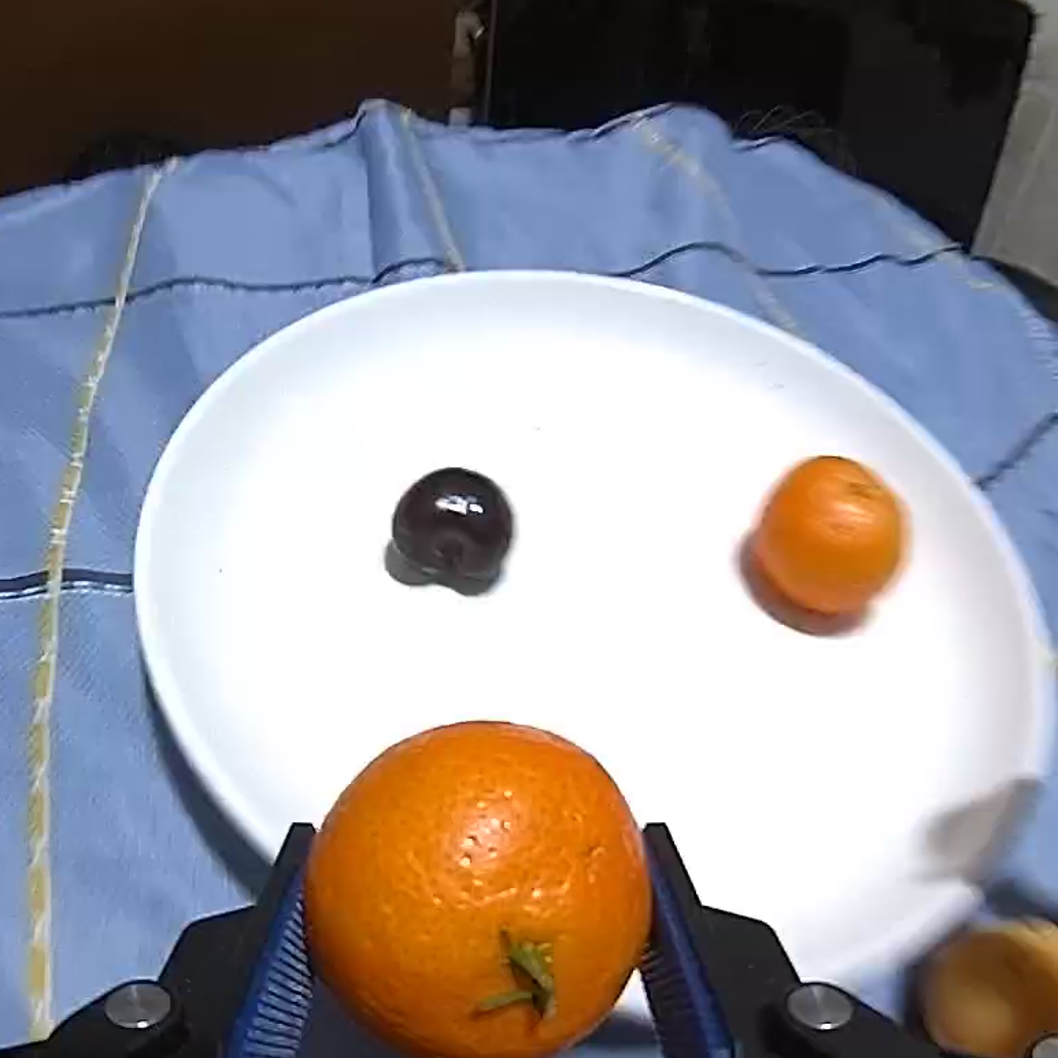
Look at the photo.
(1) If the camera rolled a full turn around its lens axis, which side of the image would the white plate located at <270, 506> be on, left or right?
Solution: left
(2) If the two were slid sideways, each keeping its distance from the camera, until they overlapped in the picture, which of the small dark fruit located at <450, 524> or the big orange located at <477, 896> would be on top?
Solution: the big orange
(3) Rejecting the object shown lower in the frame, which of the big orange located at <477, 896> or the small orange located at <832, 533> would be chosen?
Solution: the small orange
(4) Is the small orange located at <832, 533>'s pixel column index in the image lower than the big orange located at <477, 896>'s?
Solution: no
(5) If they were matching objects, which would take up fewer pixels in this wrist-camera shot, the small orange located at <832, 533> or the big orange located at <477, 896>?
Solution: the small orange
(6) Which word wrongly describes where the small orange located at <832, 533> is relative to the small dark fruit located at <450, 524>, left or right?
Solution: left
